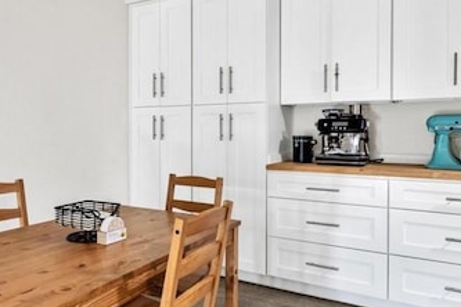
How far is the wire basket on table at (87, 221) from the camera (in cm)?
177.4
